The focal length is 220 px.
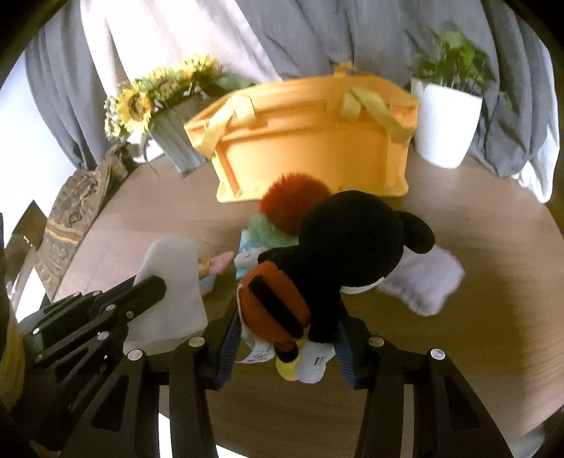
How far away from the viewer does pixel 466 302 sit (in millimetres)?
166

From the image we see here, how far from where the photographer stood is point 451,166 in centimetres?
29.9

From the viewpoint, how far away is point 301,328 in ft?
0.304

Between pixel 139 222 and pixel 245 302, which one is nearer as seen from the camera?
pixel 245 302

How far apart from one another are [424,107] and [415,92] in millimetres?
31

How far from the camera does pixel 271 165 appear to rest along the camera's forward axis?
0.901 ft

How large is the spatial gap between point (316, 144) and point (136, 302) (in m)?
0.240

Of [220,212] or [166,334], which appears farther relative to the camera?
[220,212]

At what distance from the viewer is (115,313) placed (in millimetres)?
84

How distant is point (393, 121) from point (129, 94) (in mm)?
421

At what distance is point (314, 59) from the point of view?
1.113ft

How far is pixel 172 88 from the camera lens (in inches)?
10.36

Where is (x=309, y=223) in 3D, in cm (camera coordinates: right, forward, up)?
(1.2, 11.3, 1.0)

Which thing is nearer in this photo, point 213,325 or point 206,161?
point 213,325

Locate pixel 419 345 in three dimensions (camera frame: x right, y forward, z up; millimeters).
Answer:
(124, 157, -96)

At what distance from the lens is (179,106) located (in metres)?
0.326

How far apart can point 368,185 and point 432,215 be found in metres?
0.101

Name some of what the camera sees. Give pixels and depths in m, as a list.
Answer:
- blue tissue pack [244,239]: 0.244 m
- black mouse plush [337,246]: 0.099 m
